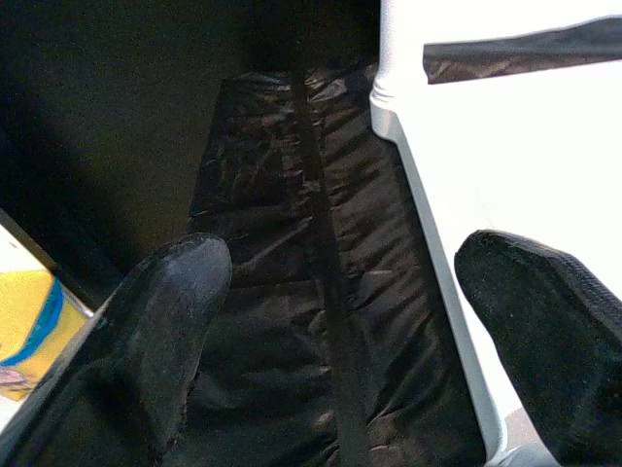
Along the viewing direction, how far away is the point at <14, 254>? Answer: ~682 millimeters
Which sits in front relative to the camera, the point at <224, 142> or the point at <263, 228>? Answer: the point at <263, 228>
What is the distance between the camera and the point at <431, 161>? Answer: ~310 millimeters
